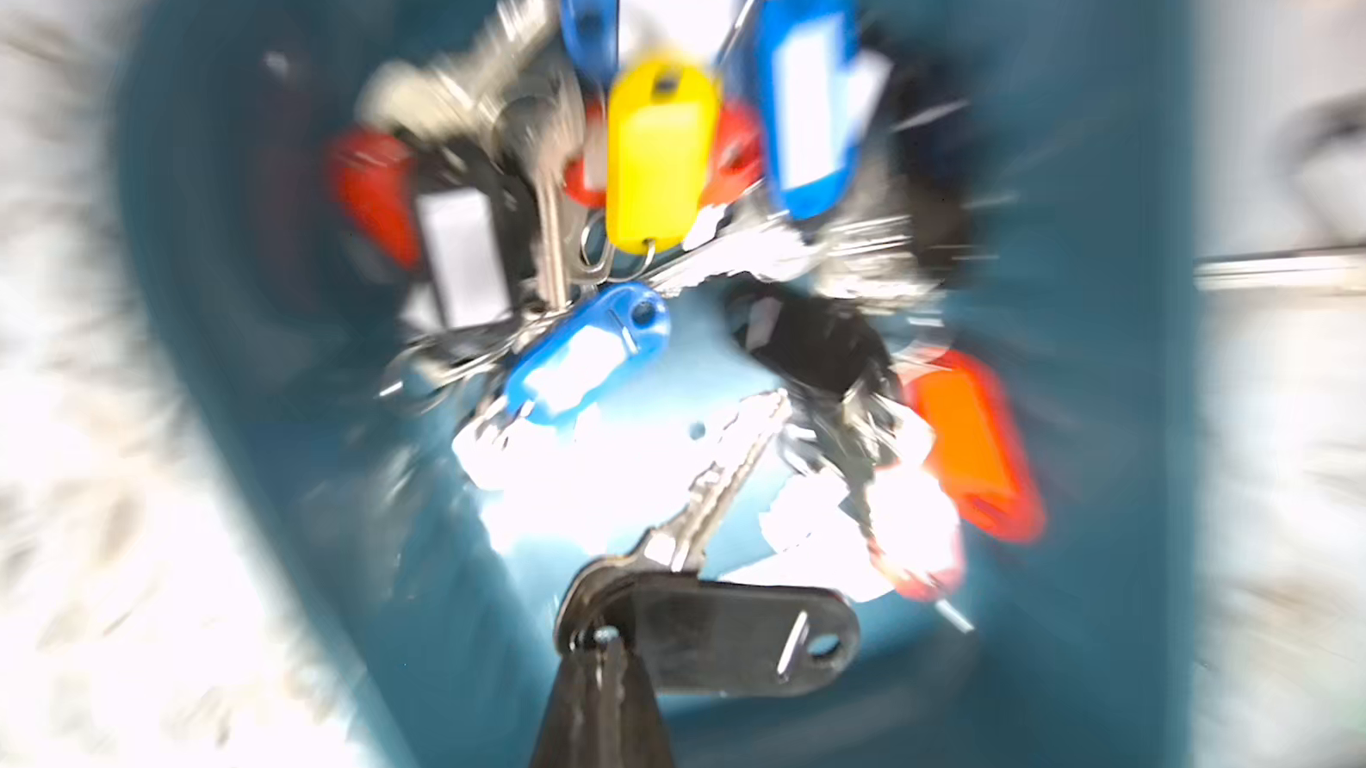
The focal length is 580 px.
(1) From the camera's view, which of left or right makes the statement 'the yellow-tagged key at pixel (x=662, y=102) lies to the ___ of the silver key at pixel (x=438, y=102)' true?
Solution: right
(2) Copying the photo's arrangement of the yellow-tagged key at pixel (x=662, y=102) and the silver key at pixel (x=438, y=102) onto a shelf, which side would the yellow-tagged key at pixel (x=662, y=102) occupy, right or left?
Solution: right
